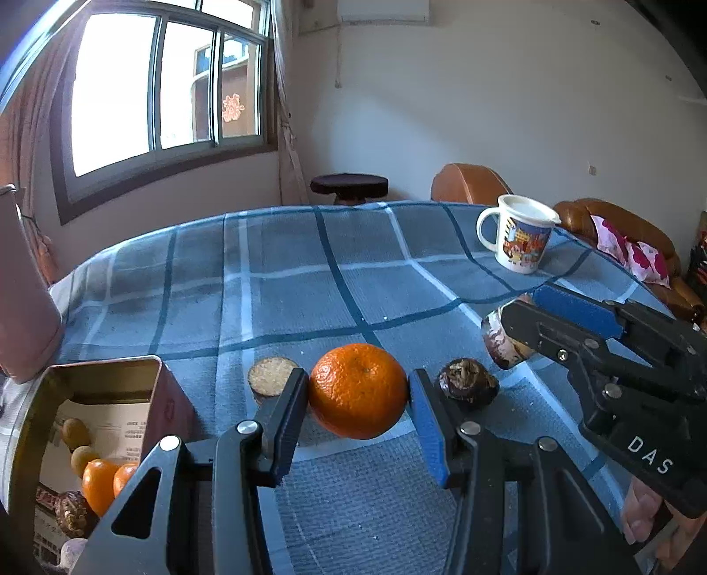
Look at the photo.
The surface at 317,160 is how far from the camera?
230.6 cm.
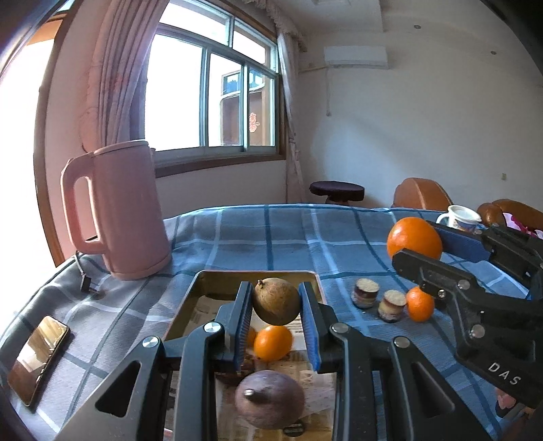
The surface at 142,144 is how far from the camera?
26.9 cm.
